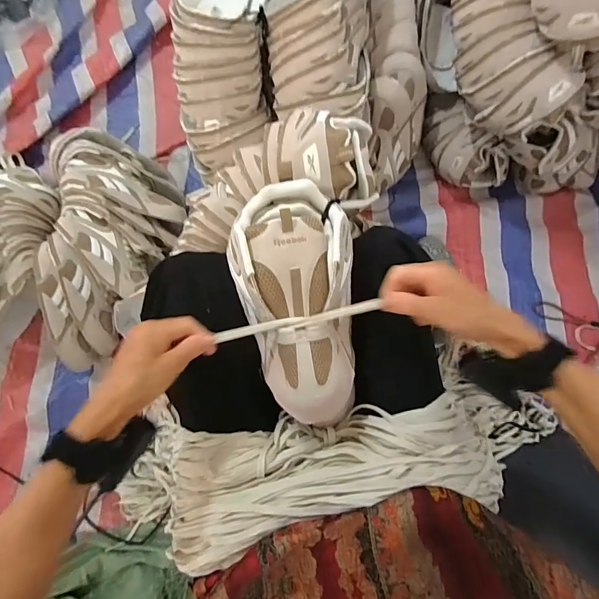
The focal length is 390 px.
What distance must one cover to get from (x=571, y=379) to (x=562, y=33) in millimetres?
528

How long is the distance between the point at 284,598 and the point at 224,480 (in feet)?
0.534

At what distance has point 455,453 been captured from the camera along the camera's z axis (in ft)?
1.364

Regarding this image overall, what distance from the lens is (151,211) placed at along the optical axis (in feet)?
2.474

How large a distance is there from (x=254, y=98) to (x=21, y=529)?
0.695 m

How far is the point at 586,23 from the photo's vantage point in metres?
0.532

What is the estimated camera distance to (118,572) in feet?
2.150

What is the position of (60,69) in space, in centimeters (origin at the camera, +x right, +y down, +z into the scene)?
(-58.5, -56.4, 95.4)

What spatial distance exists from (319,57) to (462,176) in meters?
0.365

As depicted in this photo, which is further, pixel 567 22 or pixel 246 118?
pixel 246 118

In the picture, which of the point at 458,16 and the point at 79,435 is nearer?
the point at 79,435

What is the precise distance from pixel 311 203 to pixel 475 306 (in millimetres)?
202

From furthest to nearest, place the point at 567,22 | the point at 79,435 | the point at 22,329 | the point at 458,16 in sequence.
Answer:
1. the point at 22,329
2. the point at 458,16
3. the point at 567,22
4. the point at 79,435

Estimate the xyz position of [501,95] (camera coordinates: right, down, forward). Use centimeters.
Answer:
(33.3, -33.5, 64.0)

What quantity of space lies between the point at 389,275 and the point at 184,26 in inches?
23.33

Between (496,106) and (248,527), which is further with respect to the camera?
(496,106)

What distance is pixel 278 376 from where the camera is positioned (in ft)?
1.352

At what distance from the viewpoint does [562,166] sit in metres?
0.740

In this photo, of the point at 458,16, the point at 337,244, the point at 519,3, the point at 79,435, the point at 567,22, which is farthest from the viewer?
the point at 458,16

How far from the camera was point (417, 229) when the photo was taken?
0.846 m

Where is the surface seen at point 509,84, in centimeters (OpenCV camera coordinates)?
(34.1, -35.0, 63.2)

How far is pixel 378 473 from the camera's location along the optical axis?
398 mm

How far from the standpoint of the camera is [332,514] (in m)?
0.377
